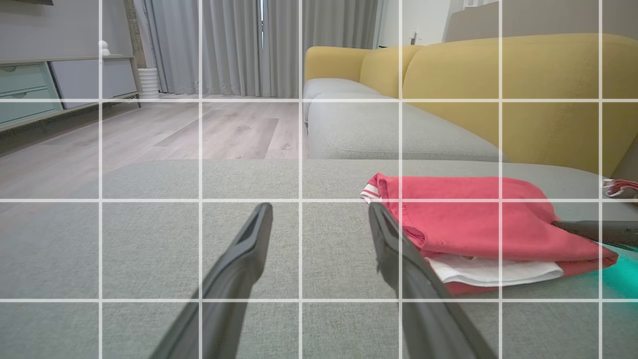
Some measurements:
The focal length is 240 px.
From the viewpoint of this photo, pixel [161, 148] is 147.9 cm away.
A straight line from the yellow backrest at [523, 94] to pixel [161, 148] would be 176.1 cm long.
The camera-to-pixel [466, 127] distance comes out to 93.7 cm.
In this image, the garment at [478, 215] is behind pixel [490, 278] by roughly 5.2 cm.
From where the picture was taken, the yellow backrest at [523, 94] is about 69.7 cm away.
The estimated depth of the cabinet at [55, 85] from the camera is 152.9 cm.
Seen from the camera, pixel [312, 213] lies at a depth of 28.4 cm.
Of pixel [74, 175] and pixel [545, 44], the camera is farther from pixel [74, 175].
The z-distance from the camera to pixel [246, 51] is 324.4 cm.
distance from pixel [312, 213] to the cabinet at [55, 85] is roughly 227.8 cm
